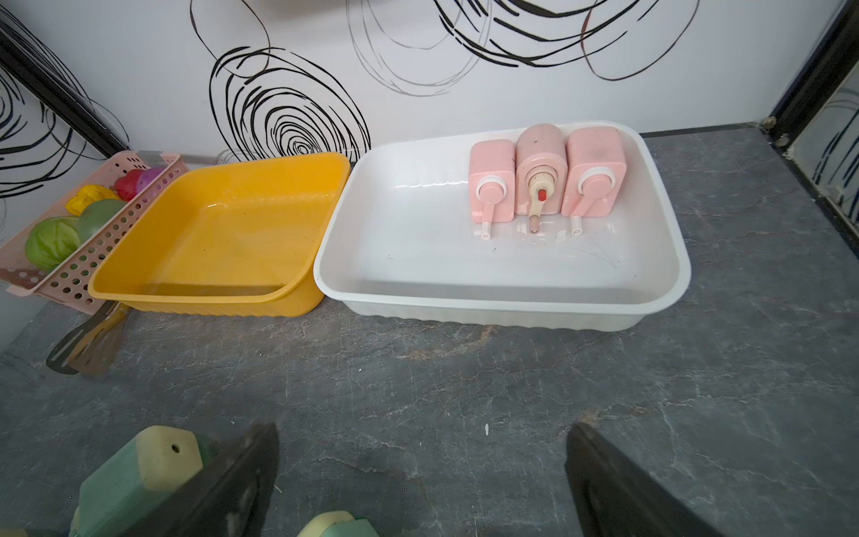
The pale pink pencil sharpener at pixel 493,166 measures two inches across.
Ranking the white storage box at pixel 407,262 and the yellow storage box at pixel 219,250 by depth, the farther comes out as the yellow storage box.
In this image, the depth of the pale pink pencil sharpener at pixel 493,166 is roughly fourteen inches.
